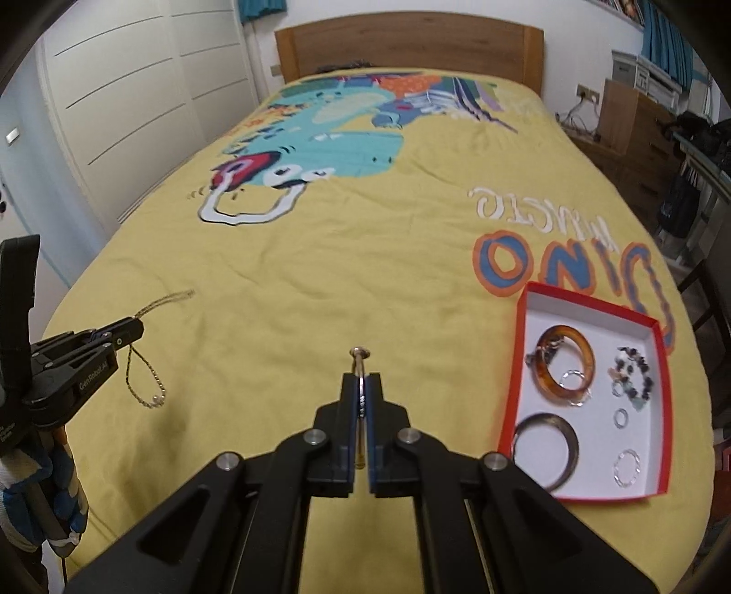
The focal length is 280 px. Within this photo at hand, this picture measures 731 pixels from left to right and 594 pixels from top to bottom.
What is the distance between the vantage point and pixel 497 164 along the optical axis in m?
0.491

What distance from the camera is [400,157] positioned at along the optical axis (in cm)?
51.1

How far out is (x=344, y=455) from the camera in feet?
0.241

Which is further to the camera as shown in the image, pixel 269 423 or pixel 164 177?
pixel 164 177

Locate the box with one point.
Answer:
[658,397]

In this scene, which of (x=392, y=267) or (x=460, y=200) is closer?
(x=392, y=267)

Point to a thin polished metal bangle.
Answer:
(360,365)

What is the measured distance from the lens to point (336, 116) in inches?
30.37

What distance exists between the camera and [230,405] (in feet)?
0.798

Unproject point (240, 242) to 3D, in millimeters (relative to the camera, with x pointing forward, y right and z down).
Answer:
(391, -184, -99)

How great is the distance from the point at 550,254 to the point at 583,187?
0.344 metres

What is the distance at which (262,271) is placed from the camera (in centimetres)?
34.3

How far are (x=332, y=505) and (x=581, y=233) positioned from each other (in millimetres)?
491

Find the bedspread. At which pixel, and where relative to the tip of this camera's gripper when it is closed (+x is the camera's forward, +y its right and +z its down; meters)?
(365, 273), offset (0.192, 0.004, -0.075)

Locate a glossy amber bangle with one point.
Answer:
(567, 365)

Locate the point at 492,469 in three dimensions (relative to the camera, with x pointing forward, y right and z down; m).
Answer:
(0.061, 0.036, 0.044)

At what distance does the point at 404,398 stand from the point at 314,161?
514 mm

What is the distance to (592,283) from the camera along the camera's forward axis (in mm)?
268

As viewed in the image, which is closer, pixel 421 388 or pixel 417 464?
pixel 417 464

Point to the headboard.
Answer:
(406, 41)

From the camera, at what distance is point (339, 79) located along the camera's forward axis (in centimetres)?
103.0

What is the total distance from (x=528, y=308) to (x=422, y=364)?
0.141 m
